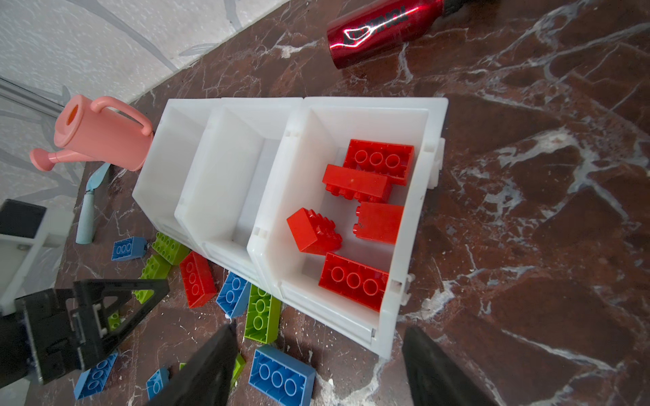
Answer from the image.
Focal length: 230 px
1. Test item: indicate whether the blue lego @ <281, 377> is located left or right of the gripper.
Relative to the end effector, the blue lego @ <281, 377> falls on the left.
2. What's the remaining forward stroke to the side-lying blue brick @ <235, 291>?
The forward offset of the side-lying blue brick @ <235, 291> from the gripper's fingertips along the gripper's pointing direction is 14.2 cm.
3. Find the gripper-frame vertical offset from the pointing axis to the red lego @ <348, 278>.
For the arm to point straight at the red lego @ <348, 278>, its up/down shift in the gripper's own frame is 6.5 cm down.
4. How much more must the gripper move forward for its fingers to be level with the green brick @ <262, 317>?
The fingertips would come level with the green brick @ <262, 317> after a forward move of 10.9 cm.
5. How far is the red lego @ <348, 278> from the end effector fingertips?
The separation between the fingertips and the red lego @ <348, 278> measures 12.2 cm.
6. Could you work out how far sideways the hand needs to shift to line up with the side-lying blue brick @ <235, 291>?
The TCP must translate sideways to align with the side-lying blue brick @ <235, 291>, by 9.5 cm left.
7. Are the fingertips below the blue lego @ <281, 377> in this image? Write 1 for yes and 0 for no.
0.
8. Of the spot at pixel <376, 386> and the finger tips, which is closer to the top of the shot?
The finger tips are nearer the top of the shot than the spot at pixel <376, 386>.
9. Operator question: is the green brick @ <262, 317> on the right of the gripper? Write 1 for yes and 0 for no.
0
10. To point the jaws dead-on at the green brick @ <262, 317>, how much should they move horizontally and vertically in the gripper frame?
To center the green brick @ <262, 317> on the tool axis, the gripper moves 5.6 cm left and 12.7 cm down.
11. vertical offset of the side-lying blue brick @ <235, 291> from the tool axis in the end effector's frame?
The up/down offset of the side-lying blue brick @ <235, 291> from the tool axis, in the tool frame, is 12.4 cm down.
